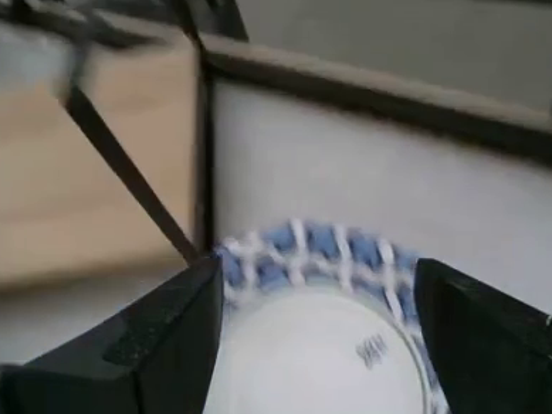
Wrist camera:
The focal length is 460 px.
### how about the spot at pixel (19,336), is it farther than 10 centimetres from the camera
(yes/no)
yes

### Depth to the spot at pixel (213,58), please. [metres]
The spot at pixel (213,58) lies at roughly 0.412 metres from the camera.

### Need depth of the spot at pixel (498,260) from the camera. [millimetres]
In camera coordinates, the spot at pixel (498,260) has a depth of 279 millimetres.

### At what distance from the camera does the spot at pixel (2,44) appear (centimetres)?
The spot at pixel (2,44) has a depth from the camera of 53.5 centimetres.

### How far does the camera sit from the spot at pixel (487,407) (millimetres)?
The estimated depth of the spot at pixel (487,407) from the camera is 76 millimetres.

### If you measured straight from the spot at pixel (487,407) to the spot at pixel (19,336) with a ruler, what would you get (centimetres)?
A string stretched from the spot at pixel (487,407) to the spot at pixel (19,336) would measure 33.2 centimetres.

